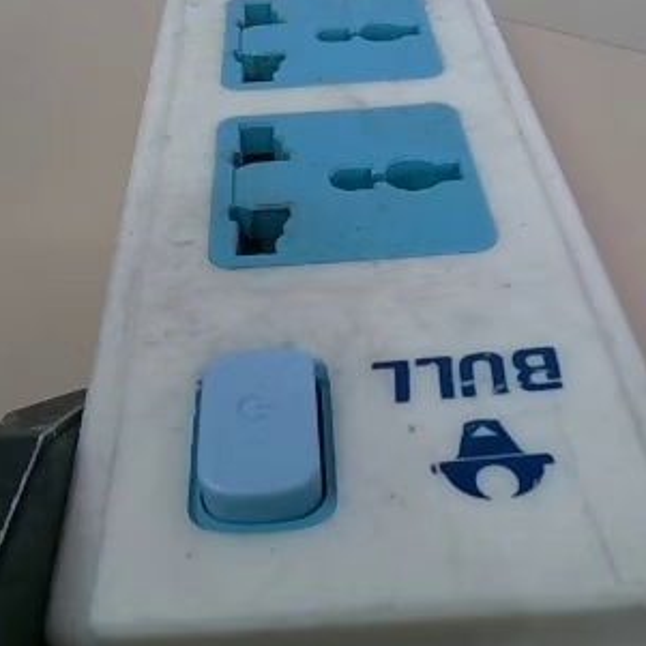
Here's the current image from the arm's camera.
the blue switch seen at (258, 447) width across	11 mm
